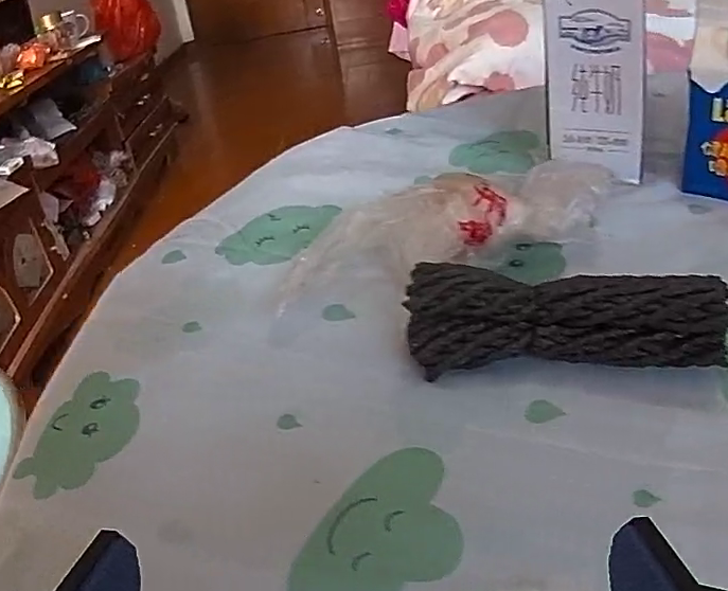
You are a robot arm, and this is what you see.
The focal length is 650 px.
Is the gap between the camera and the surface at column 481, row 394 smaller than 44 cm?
yes
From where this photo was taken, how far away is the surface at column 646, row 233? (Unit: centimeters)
30.2
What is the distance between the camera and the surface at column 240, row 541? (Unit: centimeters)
18.9
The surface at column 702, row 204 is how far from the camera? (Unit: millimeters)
320
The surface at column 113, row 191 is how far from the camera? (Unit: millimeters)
1697
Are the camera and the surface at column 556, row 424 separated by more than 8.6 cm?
yes
